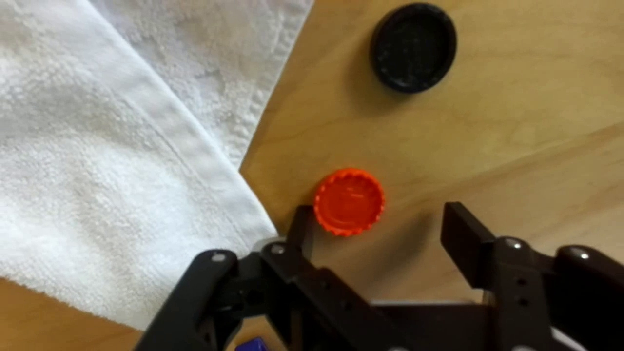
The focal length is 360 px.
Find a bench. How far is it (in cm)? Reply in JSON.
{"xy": [536, 98], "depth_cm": 15.0}
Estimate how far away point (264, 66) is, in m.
0.123
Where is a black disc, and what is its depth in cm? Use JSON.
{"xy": [414, 48], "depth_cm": 13.0}
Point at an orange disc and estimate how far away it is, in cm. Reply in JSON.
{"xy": [349, 202], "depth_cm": 15.6}
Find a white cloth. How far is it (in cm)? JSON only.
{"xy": [122, 171], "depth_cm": 12.8}
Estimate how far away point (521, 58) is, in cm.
14.2
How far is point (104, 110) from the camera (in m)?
0.118
